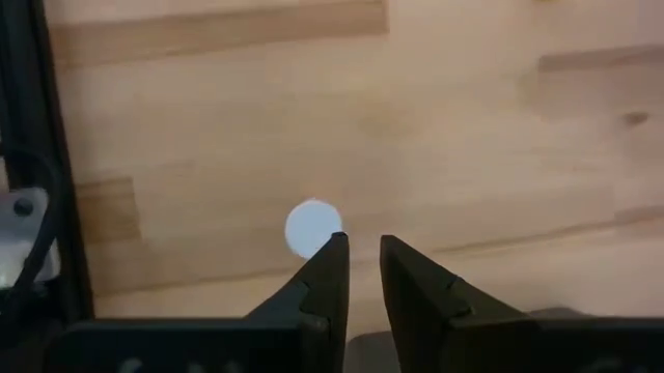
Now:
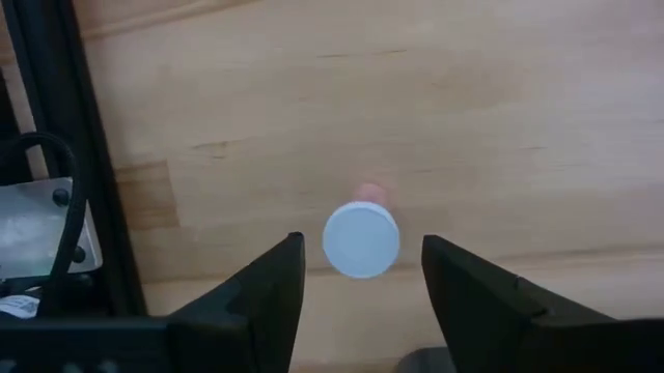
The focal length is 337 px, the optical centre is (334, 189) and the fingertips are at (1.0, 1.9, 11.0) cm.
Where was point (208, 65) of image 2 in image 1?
[176, 98]
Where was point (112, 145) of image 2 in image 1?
[76, 162]
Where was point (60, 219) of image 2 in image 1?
[26, 228]
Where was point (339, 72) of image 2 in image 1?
[287, 108]
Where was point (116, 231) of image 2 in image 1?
[74, 243]
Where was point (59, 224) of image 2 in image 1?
[23, 233]
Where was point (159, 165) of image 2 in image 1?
[124, 181]
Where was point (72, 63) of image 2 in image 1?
[44, 88]
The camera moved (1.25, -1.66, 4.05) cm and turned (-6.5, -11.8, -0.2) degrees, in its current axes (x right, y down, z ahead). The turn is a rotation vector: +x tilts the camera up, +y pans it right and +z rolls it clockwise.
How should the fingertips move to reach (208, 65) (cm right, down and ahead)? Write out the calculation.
Match in image 1: (176, 98)
Lens distortion: small
Without the rotation = (176, 98) rotated by (6.5, 11.8, 0.2) degrees = (251, 63)
Disparity in x = 251 - 208 = 43 px
Pixels from centre = 251 - 334 = -83 px
Depth = (focal length * move right - pixels from centre * move ahead) / disparity = (337 * 1.25 - (-83) * 4.05) / 43 = (421.25 - (-336.15)) / 43 = 757.4 / 43 = 17.6 cm
Right of the camera = (x - centre x) * depth / focal length = (208 - 334) * 17.6 / 337 = -6.6 cm
Down from the camera = (y - centre y) * depth / focal length = (65 - 189) * 17.6 / 337 = -6.5 cm
From the fingertips = (right, down, depth) - fingertips = (-6.6, -6.5, 17.6) - (1.0, 1.9, 11.0) = (-7.6, -8.4, 6.6) cm
Between the fingers? no
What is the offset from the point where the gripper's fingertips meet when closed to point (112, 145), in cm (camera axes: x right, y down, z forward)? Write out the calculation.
Match in image 1: (76, 162)
Lens distortion: small
Without the rotation = (76, 162) rotated by (6.5, 11.8, 0.2) degrees = (170, 128)
Disparity in x = 170 - 112 = 58 px
Pixels from centre = 170 - 334 = -164 px
Depth = (focal length * move right - pixels from centre * move ahead) / disparity = (337 * 1.25 - (-164) * 4.05) / 58 = (421.25 - (-664.2)) / 58 = 1085.45 / 58 = 18.7 cm
Right of the camera ~ -12.5 cm
Down from the camera ~ -2.5 cm
From the fingertips = (right, down, depth) - fingertips = (-12.5, -2.5, 18.7) - (1.0, 1.9, 11.0) = (-13.5, -4.4, 7.7) cm
Between the fingers? no
